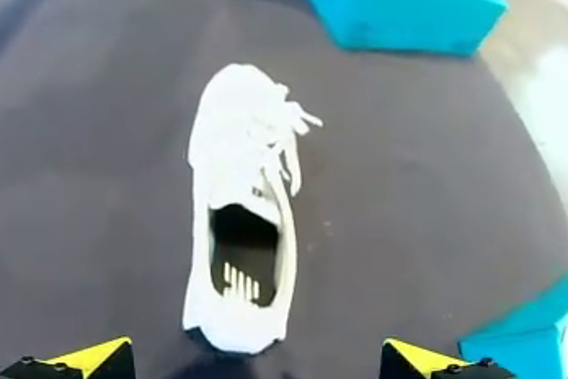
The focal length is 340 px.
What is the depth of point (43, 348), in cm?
26.9
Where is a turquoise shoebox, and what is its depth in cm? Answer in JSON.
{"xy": [438, 7], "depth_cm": 37.9}
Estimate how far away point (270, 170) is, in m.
0.25
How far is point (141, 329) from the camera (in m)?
0.29
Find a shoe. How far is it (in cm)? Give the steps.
Pixel: (242, 154)
Endpoints: (193, 201), (293, 217)
Span in pixels = sqrt((293 - 193)^2 + (217 - 201)^2) = 101 px
Actual span ≈ 7.4 cm
Depth = focal length * actual span / span in pixels = 340 * 7.4 / 101 = 24.9 cm
